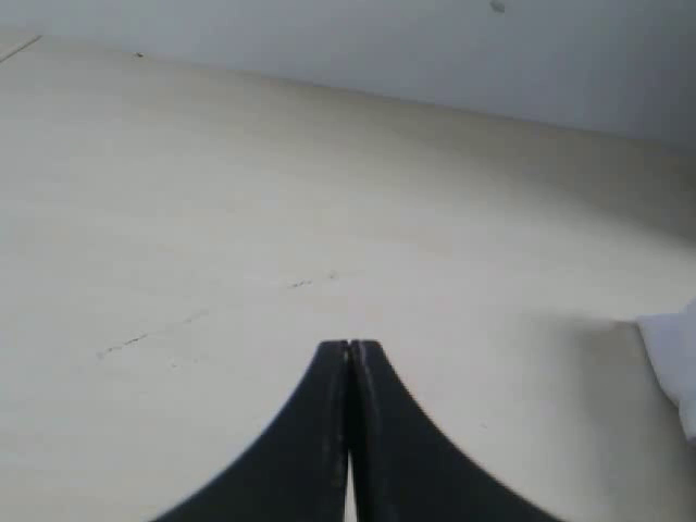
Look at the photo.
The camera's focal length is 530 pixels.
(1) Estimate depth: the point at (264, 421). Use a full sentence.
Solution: Seen from the camera, the point at (264, 421) lies at a depth of 28.9cm.
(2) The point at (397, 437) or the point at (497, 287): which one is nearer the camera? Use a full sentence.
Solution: In the comparison between the point at (397, 437) and the point at (497, 287), the closer to the camera is the point at (397, 437).
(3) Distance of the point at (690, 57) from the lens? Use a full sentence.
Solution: The distance between the lens and the point at (690, 57) is 60.6cm.
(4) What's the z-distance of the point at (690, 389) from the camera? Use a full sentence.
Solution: The z-distance from the camera to the point at (690, 389) is 33.0cm.
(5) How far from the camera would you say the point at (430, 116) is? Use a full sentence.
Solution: Along the camera's viewing axis, the point at (430, 116) is 63.9cm out.
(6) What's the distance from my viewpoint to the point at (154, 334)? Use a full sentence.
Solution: From the look of it, the point at (154, 334) is 32.4cm from the camera.
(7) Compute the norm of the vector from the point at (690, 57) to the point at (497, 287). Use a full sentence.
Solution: Going straight from the point at (690, 57) to the point at (497, 287) covers 41.2cm.
